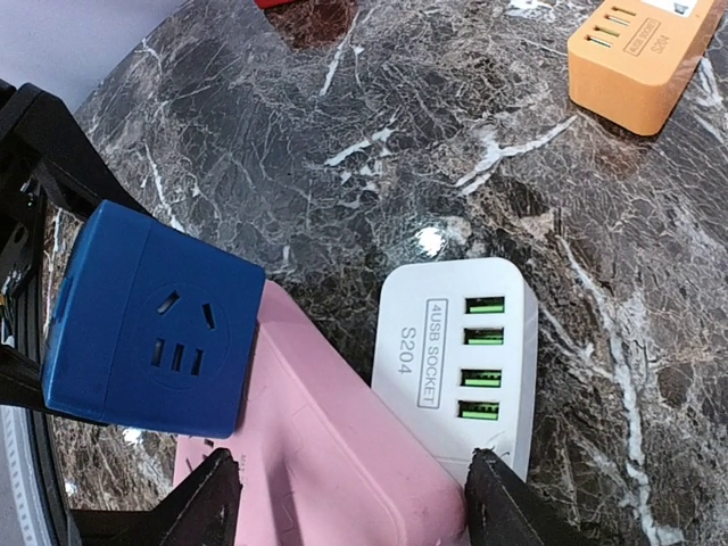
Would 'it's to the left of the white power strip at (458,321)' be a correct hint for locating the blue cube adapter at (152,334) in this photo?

yes

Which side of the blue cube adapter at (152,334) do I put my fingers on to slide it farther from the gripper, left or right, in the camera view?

right

